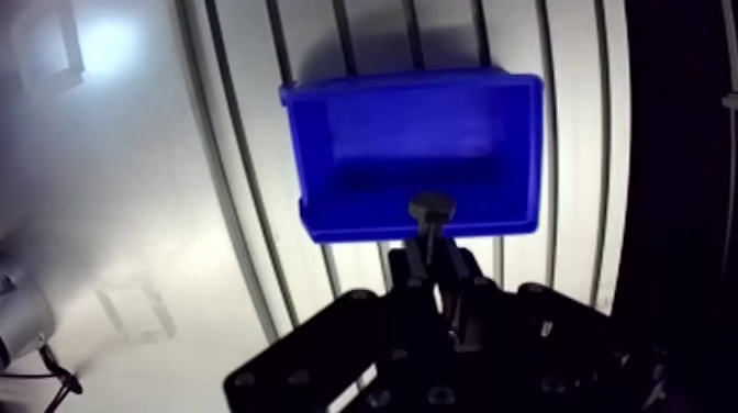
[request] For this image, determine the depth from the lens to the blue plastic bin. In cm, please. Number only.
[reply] 33
